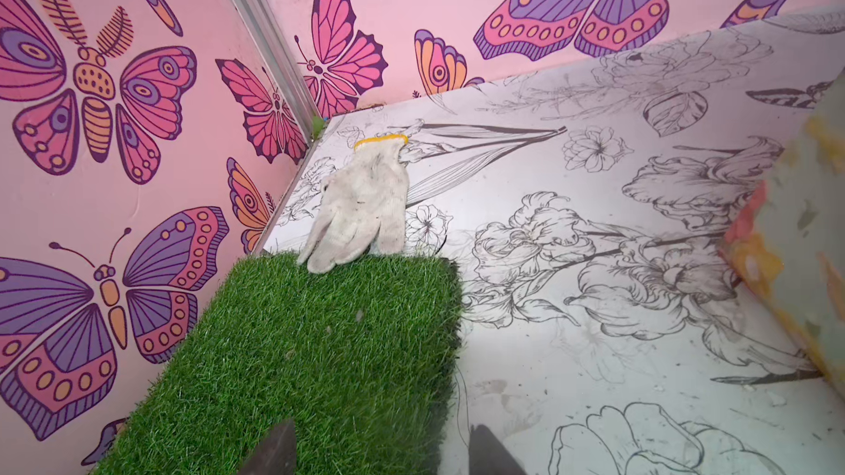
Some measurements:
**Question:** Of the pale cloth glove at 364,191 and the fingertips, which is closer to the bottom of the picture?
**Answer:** the fingertips

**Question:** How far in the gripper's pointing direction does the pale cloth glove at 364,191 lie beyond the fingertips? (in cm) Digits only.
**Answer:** 31.3

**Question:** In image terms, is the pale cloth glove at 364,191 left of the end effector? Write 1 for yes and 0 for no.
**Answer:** 1

